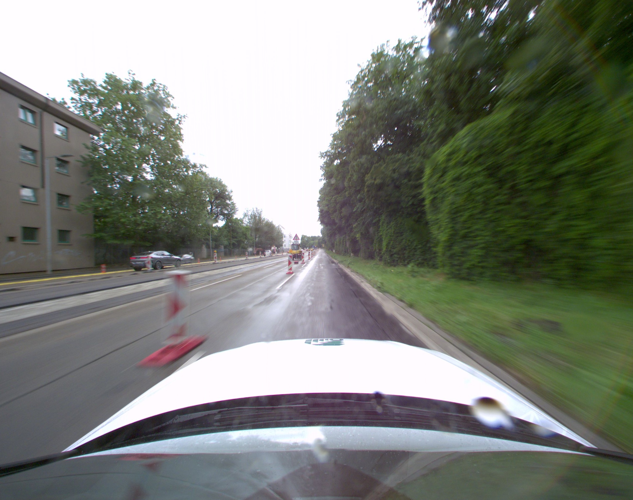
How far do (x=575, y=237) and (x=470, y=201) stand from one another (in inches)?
99.7

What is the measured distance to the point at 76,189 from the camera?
26.0 meters

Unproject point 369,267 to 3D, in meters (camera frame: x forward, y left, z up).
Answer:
(14.48, -2.97, -1.17)

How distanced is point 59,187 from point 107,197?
144 inches

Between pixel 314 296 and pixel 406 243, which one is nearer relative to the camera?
pixel 314 296

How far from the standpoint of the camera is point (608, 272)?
4.94 meters

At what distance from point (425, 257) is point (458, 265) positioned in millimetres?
5456

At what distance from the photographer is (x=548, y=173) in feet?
21.7

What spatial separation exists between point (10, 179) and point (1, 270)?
305 inches

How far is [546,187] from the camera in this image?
661 cm

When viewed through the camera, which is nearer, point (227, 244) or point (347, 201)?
point (347, 201)

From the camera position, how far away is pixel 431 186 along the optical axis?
871cm

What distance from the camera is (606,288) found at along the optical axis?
5356mm

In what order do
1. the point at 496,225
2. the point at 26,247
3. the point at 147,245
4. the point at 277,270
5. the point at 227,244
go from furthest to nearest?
the point at 227,244 → the point at 147,245 → the point at 26,247 → the point at 277,270 → the point at 496,225

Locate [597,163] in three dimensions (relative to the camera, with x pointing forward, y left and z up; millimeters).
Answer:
(5267, -6161, 1876)

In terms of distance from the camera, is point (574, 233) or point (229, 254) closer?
point (574, 233)

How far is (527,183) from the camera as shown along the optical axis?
23.2ft

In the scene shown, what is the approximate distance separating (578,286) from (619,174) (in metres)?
2.67

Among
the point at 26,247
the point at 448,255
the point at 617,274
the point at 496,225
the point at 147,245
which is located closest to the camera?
the point at 617,274

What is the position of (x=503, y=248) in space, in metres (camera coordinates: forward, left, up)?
(6.98, -5.38, 0.01)

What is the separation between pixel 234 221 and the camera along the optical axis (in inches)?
2941

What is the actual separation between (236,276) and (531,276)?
13.8 metres

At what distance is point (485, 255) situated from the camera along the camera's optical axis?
7.34 meters
